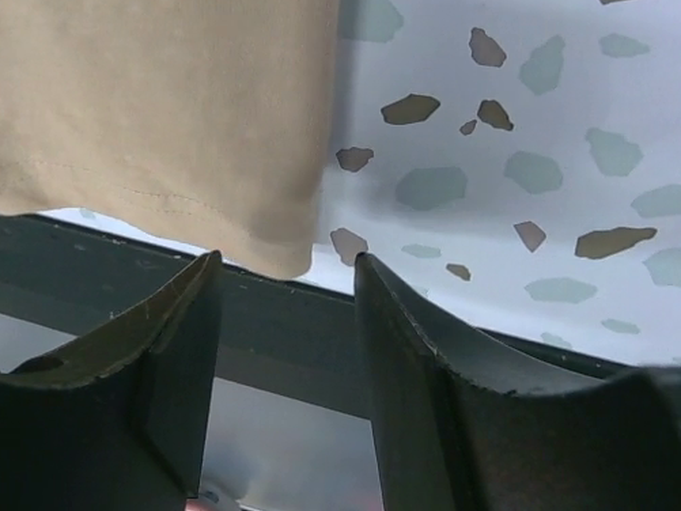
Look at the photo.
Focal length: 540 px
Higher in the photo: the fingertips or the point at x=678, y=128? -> the point at x=678, y=128
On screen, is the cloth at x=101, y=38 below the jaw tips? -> no
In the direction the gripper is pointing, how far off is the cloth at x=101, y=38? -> 3.4 centimetres
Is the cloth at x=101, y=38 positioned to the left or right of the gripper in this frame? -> left
